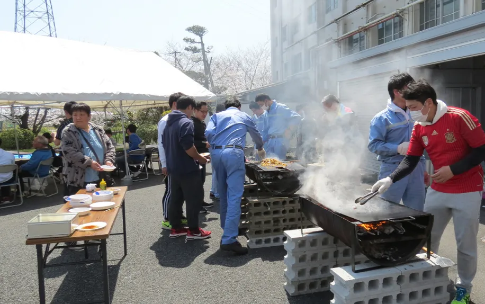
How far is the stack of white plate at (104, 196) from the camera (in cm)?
335.5
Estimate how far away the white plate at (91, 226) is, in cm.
258.4
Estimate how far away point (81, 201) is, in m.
3.170
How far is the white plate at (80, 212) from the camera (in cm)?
295.8
